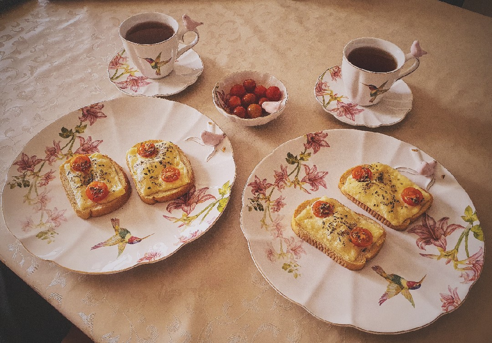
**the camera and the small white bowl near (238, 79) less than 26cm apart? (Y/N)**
N

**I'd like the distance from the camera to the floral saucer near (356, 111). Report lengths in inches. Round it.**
about 24in

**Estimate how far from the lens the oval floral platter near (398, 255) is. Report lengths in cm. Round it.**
about 47cm

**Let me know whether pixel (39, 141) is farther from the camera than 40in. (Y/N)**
N

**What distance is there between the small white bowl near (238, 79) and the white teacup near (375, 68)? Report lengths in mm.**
about 183mm

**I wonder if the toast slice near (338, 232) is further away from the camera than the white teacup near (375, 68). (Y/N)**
N

